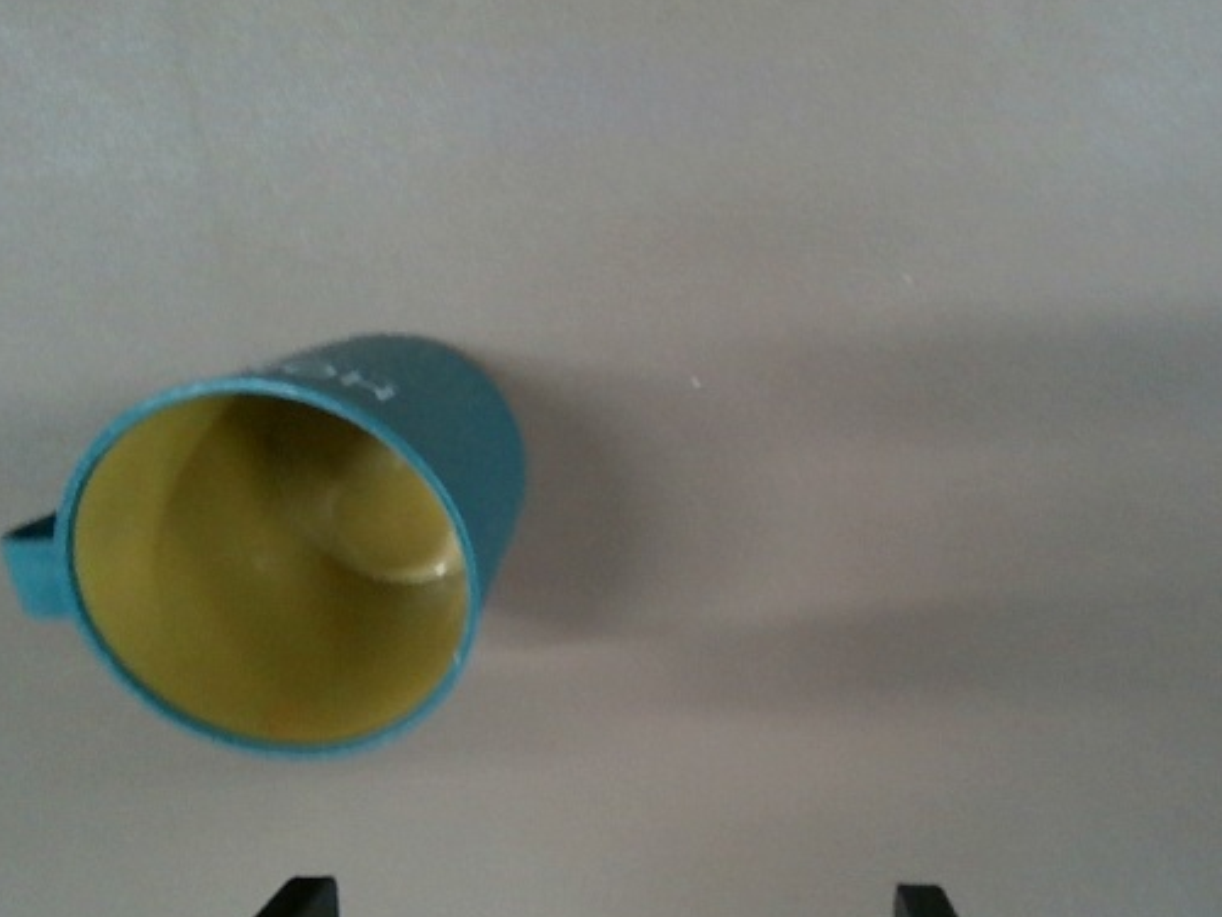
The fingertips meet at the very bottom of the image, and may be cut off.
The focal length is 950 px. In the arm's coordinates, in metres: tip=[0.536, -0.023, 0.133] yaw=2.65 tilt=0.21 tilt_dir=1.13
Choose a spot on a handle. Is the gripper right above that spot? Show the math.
Handle: at (32, 562)
Where the gripper would land: (641, 613)
Gap right in the picture ≈ -0.127 m
Gap up in the picture ≈ 0.046 m
Picture right, in the arm's axes = (cos(yaw), sin(yaw)) = (cos(2.65), sin(2.65)) = (-0.882, 0.472)
Picture up, in the arm's axes = (-sin(yaw), cos(yaw)) = (-0.472, -0.882)
Move = gap right × picture right + gap up × picture up = -0.127 × (-0.882, 0.472) + 0.046 × (-0.472, -0.882) = (0.090, -0.101) m
Target = tip + move = (0.536, -0.023) + (0.090, -0.101) = (0.626, -0.124) m
Distance to move = √(0.090² + (-0.101)²) = 0.135 m
Lined up (within 0.02 m)? 0.135 ≥ 0.02, so no
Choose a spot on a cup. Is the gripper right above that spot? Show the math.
Cup: at (271, 545)
Where the gripper would land: (641, 613)
Gap right in the picture ≈ -0.102 m
Gap up in the picture ≈ 0.029 m
Picture right, in the arm's axes = (cos(yaw), sin(yaw)) = (cos(2.65), sin(2.65)) = (-0.882, 0.472)
Picture up, in the arm's axes = (-sin(yaw), cos(yaw)) = (-0.472, -0.882)
Move = gap right × picture right + gap up × picture up = -0.102 × (-0.882, 0.472) + 0.029 × (-0.472, -0.882) = (0.076, -0.074) m
Target = tip + move = (0.536, -0.023) + (0.076, -0.074) = (0.612, -0.097) m
Distance to move = √(0.076² + (-0.074)²) = 0.106 m
Lined up (within 0.02 m)? 0.106 ≥ 0.02, so no
